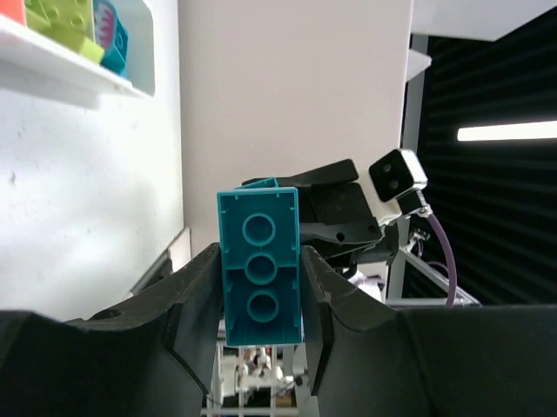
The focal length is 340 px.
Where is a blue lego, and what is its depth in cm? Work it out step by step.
Location: (258, 217)
Endpoints: (257, 188), (265, 344)
Apparent size = sqrt((265 - 257)**2 + (344 - 188)**2) = 156 px
Physical size ~ 6.3 cm
Distance = focal length * physical size / apparent size = 340 * 6.3 / 156 = 13.7 cm
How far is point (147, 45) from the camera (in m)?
0.372
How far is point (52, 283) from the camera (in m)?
0.293
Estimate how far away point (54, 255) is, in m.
0.295
